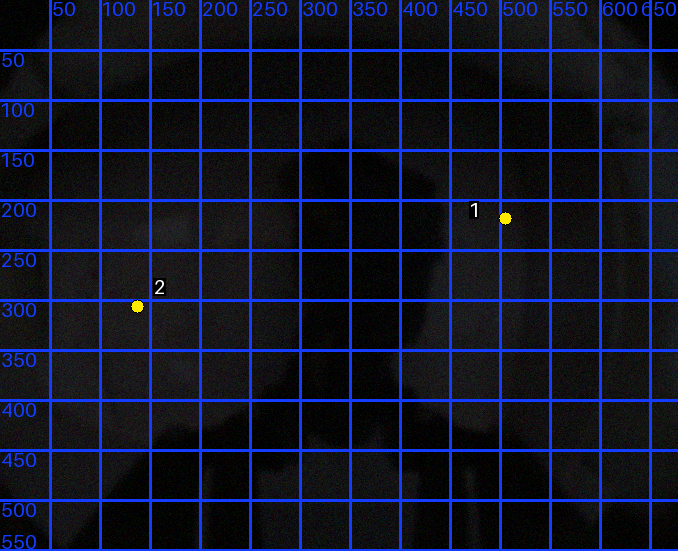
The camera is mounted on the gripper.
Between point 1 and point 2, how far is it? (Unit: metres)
0.250 metres

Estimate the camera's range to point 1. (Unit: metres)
0.151 metres

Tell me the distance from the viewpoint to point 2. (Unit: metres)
0.126 metres

